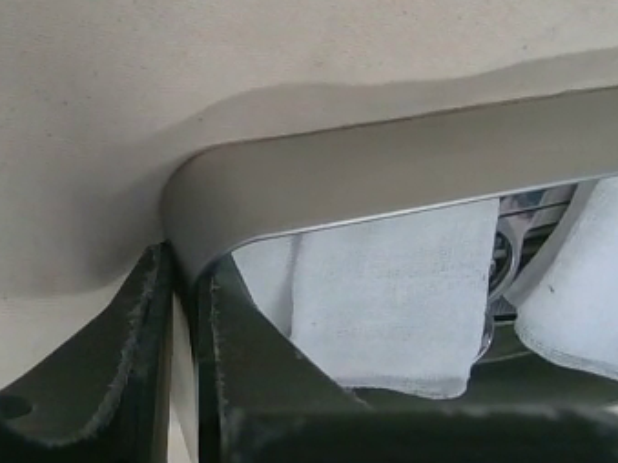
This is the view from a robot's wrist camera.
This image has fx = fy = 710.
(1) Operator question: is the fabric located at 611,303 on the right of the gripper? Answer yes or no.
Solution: Yes.
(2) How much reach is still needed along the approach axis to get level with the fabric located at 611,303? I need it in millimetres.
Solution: 5 millimetres.
